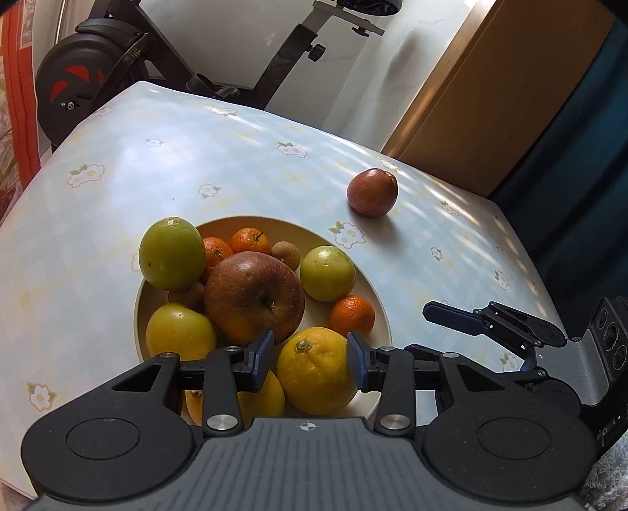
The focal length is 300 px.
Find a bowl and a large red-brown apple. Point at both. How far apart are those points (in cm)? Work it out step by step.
Bowl: at (151, 298), depth ≈ 17.9 cm
Large red-brown apple: at (254, 291), depth ≈ 16.6 cm
Offset in the image plane ≈ 7.7 cm
Depth offset = 17.9 − 16.6 = 1.3 cm
Distance = √(offset in the image plane² + depth offset²) = √(7.7² + 1.3²) = 7.8 cm
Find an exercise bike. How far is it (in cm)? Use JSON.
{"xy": [99, 61], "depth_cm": 52.5}
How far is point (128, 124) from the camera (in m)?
0.32
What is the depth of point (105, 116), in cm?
31.0
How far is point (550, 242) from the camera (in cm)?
55.6
